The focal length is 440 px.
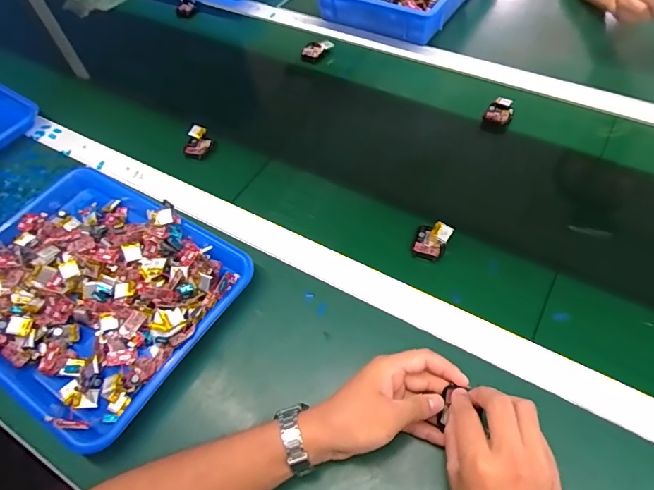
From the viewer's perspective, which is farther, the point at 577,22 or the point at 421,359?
the point at 577,22

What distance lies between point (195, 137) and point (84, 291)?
271 millimetres

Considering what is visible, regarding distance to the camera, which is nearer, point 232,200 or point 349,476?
point 349,476

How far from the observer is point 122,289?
1.679ft

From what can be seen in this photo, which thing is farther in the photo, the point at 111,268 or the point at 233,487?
the point at 111,268

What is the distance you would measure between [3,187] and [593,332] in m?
0.82

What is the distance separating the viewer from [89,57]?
4.746 ft

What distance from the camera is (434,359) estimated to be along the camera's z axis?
38.6cm

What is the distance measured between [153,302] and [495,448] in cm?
36.0

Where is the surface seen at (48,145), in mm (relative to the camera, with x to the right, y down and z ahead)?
(-432, -154, 725)

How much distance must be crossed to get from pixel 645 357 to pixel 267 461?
443 mm

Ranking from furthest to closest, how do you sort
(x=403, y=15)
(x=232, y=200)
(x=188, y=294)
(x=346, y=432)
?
(x=403, y=15), (x=232, y=200), (x=188, y=294), (x=346, y=432)

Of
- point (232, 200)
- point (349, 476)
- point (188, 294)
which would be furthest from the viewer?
point (232, 200)

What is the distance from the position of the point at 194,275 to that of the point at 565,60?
70.6 centimetres

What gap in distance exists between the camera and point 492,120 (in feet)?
2.05

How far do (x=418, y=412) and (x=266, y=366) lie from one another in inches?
6.77

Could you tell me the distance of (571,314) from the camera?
0.54 metres

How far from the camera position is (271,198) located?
1.981ft

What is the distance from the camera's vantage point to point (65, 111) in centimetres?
145.1

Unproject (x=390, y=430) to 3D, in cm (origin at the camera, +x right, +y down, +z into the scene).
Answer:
(5.3, 15.3, 35.8)

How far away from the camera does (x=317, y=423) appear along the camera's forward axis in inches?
14.41

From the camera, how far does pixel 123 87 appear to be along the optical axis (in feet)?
5.29

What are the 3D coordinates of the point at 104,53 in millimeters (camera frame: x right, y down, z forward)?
(-715, -617, 1494)
